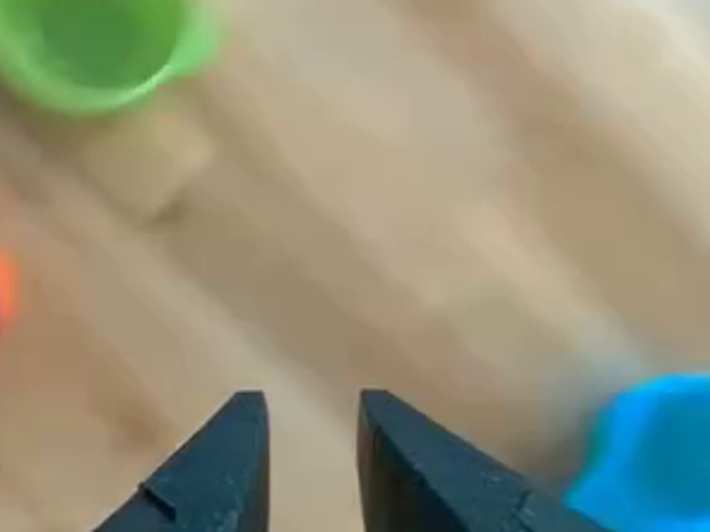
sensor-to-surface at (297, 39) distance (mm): 290
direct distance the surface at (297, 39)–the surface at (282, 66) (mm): 11
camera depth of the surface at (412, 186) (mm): 303
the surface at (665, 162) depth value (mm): 341
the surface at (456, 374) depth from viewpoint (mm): 307
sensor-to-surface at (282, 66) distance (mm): 288
